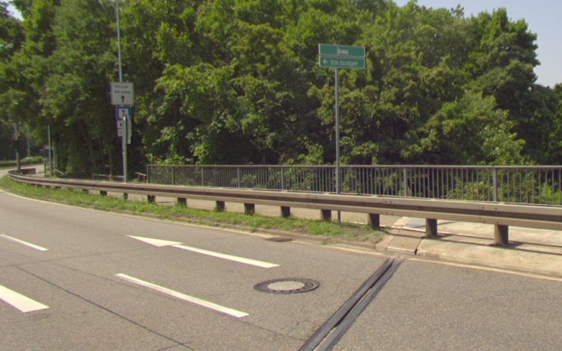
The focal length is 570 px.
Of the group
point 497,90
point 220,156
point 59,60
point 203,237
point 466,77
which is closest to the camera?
point 203,237

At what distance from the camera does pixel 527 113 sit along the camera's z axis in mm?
47758

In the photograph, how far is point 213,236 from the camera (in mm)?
11690

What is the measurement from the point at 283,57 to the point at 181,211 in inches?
401

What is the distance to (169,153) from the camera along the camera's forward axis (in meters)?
25.9

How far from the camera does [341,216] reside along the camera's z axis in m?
12.6

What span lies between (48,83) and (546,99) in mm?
39622

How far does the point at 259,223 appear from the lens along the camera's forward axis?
1216 cm

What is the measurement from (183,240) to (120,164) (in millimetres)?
26151

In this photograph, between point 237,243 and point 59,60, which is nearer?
point 237,243

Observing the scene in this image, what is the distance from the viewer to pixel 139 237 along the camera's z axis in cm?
1206

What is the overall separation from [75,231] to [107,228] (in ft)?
2.54

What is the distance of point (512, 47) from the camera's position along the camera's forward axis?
48436mm

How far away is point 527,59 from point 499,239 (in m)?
46.7

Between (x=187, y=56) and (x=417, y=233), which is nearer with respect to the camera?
(x=417, y=233)

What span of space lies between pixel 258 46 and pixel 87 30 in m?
11.5

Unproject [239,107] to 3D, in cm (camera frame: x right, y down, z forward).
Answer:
(-139, -231, 2034)

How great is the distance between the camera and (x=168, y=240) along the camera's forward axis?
11.4 metres

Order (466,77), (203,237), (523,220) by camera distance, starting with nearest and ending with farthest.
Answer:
(523,220) → (203,237) → (466,77)

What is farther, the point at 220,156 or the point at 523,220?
the point at 220,156

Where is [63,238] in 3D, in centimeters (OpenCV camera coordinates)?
(-434, 122, 1227)

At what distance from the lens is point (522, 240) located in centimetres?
853

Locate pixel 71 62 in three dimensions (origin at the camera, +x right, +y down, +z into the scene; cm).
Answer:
(-964, -511, 2776)
